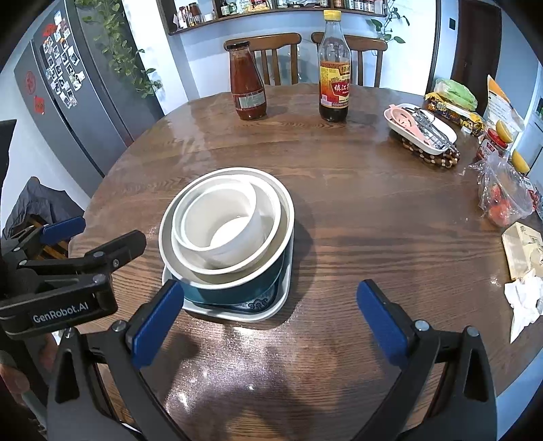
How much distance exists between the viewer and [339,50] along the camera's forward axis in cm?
26.0

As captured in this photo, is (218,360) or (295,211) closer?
(218,360)

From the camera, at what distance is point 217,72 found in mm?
1135

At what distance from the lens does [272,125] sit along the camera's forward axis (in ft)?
1.335

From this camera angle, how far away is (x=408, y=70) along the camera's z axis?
906 millimetres

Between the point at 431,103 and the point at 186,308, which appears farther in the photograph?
the point at 431,103

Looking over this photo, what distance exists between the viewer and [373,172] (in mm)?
300

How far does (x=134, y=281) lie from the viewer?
243 mm

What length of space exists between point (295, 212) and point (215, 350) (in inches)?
7.75

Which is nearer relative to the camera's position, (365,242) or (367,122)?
(365,242)

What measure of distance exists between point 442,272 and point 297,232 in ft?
0.672

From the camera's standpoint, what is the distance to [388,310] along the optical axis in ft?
0.257

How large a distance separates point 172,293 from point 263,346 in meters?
0.137

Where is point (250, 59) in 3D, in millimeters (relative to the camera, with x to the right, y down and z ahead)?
(-44, -327, 325)

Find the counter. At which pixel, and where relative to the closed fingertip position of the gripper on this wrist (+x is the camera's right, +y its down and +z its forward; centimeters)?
(372, 210), offset (13.6, -5.3, 13.3)

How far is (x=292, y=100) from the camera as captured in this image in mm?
470

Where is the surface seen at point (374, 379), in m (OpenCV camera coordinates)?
(0.105, 0.162, 0.149)

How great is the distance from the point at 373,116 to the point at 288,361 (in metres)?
0.500
